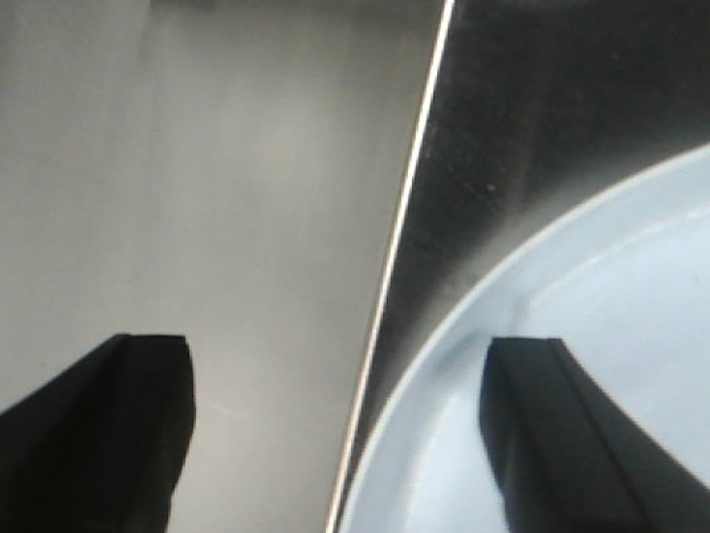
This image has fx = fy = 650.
Quick one: depth of the point at x=284, y=422? 98.9 cm
From this vantage point, how far off is the point at x=86, y=198? 101.2 cm
From where this photo was taken, how far away is the point at x=170, y=216? 99.6 cm
Can you tell if the point at x=176, y=64 is more than 50 cm away from the camera? yes
Please compare the point at x=184, y=199 and the point at x=696, y=386 and say which is nearer to the camera. the point at x=696, y=386
Depth of the point at x=158, y=304 from the viewer? 100.7 cm
